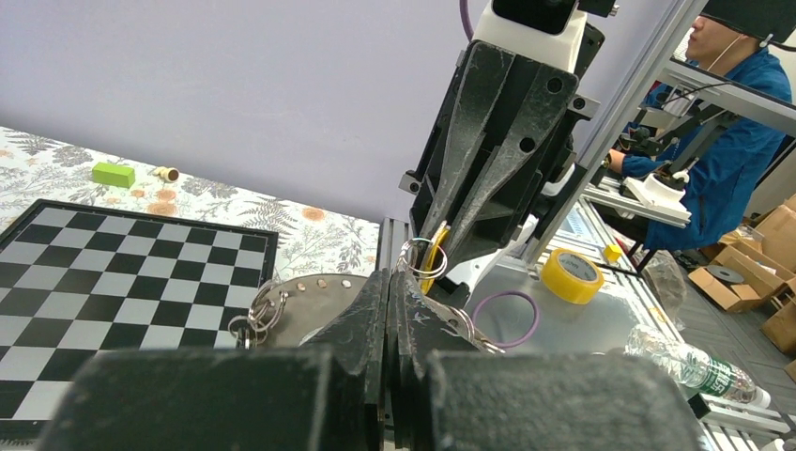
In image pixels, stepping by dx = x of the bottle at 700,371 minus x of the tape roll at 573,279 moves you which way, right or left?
right
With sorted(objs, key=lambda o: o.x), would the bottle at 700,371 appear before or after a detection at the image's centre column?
after
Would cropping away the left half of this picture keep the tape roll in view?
yes
